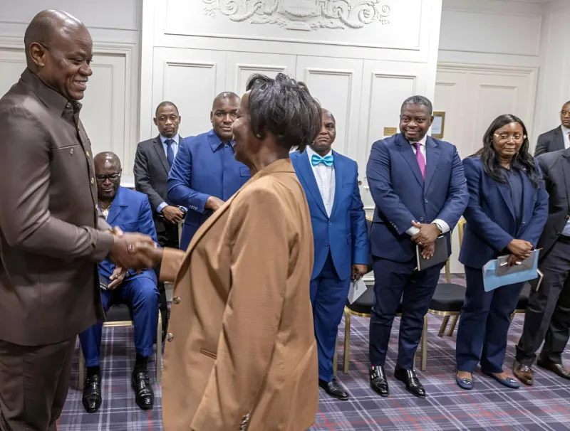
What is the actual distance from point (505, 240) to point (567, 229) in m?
0.53

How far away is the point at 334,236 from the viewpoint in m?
3.17

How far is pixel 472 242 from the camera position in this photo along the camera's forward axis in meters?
3.43

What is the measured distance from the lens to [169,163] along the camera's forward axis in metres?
4.35

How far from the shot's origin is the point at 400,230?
3205mm

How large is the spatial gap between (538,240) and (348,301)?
126cm

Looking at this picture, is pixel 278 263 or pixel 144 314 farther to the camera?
pixel 144 314

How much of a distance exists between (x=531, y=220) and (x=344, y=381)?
58.9 inches

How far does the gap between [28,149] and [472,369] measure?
295 cm

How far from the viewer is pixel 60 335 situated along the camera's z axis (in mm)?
1789

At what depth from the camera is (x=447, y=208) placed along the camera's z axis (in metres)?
3.26

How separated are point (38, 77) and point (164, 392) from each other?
1.00 m

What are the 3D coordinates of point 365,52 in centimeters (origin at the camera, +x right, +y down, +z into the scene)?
(74, -151, 525)

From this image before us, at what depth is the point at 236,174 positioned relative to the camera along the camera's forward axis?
3.22 meters

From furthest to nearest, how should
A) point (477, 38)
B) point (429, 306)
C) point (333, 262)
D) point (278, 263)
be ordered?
1. point (477, 38)
2. point (429, 306)
3. point (333, 262)
4. point (278, 263)

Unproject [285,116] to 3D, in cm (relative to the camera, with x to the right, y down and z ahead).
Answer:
(0, -24, 139)

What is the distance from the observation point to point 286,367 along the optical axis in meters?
1.38

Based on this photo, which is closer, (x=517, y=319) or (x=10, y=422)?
(x=10, y=422)

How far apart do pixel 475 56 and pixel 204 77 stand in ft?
10.0

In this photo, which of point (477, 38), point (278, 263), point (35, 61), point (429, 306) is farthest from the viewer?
point (477, 38)

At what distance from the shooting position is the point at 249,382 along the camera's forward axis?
1.31 metres

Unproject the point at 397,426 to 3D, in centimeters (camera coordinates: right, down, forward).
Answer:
(58, 110, 294)
